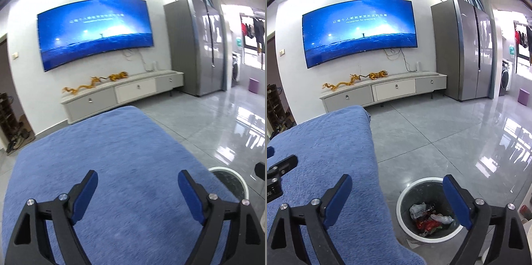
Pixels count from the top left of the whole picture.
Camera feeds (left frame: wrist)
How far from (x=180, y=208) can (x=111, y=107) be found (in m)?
1.457

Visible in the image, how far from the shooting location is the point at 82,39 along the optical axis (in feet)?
3.642

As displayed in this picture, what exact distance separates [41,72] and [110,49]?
916mm

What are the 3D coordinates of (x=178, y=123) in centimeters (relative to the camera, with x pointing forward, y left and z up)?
(123.4, -47.2, 9.2)

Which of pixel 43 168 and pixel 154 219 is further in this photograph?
pixel 43 168

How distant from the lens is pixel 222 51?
152.0 cm

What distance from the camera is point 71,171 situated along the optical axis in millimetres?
280

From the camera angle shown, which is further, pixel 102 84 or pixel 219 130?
pixel 102 84

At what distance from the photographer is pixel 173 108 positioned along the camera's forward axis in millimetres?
1538

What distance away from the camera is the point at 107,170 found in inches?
10.63

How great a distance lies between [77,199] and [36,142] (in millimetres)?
541

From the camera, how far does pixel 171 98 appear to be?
72.34 inches

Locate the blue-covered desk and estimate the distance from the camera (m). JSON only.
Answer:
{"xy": [109, 143], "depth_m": 0.348}

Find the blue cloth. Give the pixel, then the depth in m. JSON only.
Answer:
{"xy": [107, 163], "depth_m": 0.289}

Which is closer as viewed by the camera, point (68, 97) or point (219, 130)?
point (219, 130)

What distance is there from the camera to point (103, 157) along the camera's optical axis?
306 millimetres

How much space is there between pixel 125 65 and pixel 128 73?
0.420ft

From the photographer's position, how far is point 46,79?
1.188 meters

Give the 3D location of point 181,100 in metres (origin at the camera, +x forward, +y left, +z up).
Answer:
(1.733, -0.732, 0.484)
